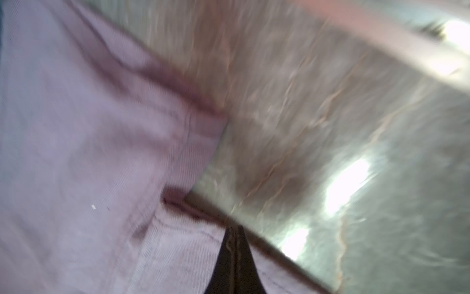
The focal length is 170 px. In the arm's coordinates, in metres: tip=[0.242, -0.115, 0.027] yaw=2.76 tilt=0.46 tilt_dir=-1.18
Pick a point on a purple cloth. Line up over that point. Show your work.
Purple cloth: pixel (110, 133)
Where the gripper would land: (239, 219)
Gap right in the image ≈ -0.101 m
Gap up in the image ≈ 0.052 m
Image right, in the arm's axes = (cos(yaw), sin(yaw)) = (cos(2.76), sin(2.76)) = (-0.928, 0.372)
Image up, in the arm's axes = (-sin(yaw), cos(yaw)) = (-0.372, -0.928)
Move = gap right × image right + gap up × image up = -0.101 × (-0.928, 0.372) + 0.052 × (-0.372, -0.928) = (0.074, -0.086) m
New position = tip + move = (0.242, -0.115) + (0.074, -0.086) = (0.316, -0.201) m
Distance to move = √(0.074² + (-0.086)²) = 0.113 m
Already lined up (within 0.02 m)? 0.113 ≥ 0.02, so no
